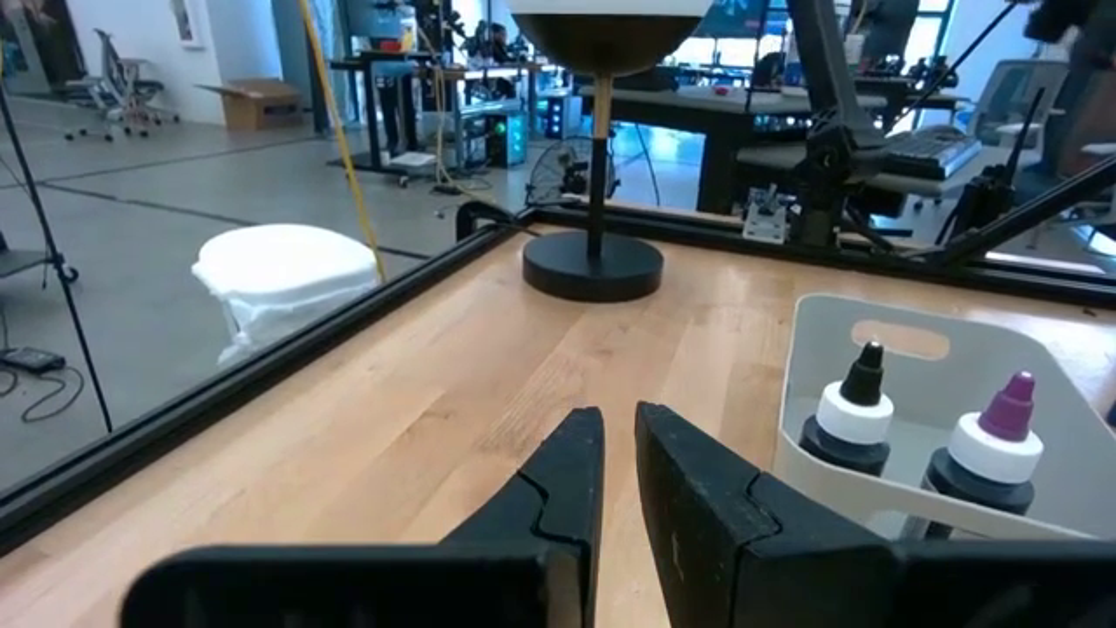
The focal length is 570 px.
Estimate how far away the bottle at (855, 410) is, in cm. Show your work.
True size ~ 5.3 cm
Endpoints: (838, 464), (878, 343)
Apparent size = sqrt((878 - 838)**2 + (464 - 343)**2) = 127 px
Depth = focal length * true size / apparent size = 570 * 5.3 / 127 = 23.8 cm
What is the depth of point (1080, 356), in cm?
51.1
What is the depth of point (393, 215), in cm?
355.2
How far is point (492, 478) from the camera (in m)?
0.333
